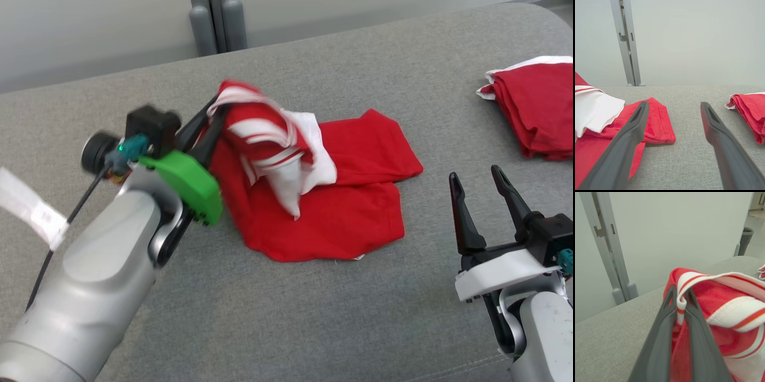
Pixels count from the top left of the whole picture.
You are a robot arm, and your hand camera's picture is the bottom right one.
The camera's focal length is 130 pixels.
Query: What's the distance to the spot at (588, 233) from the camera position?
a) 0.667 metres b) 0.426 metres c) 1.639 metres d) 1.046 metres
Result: b) 0.426 metres
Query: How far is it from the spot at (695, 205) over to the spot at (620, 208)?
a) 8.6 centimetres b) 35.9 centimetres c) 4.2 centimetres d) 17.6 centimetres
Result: b) 35.9 centimetres
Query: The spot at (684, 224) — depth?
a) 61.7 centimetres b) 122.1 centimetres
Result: a) 61.7 centimetres
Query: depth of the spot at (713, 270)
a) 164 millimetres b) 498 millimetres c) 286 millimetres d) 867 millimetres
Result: b) 498 millimetres
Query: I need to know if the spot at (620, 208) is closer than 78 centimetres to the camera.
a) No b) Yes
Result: b) Yes
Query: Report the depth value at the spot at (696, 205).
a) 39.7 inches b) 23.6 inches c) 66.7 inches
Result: b) 23.6 inches
